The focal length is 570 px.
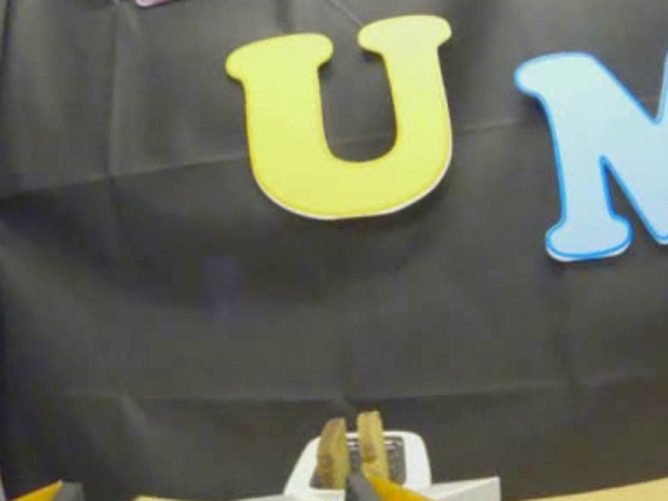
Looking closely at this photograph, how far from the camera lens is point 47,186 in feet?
2.832

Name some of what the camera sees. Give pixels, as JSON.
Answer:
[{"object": "white toaster", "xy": [358, 463]}]

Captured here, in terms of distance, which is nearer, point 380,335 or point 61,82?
point 380,335

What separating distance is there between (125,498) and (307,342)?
45.0 cm

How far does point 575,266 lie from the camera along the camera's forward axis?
719 mm

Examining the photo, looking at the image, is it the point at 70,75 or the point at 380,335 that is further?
the point at 70,75

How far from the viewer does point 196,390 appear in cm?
80.5

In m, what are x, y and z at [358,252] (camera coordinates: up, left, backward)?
(-0.003, -0.035, -0.793)

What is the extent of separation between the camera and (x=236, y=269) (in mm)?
813

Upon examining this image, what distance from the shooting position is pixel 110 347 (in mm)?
826

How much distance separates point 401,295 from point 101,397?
1.695 feet

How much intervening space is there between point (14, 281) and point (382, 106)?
707 millimetres

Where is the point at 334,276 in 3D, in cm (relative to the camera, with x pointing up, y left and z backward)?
(-4.2, -0.1, -79.8)

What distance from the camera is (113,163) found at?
2.803 feet

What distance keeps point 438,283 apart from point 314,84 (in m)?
0.382

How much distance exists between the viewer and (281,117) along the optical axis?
0.820m

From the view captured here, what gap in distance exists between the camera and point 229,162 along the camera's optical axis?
2.715 ft
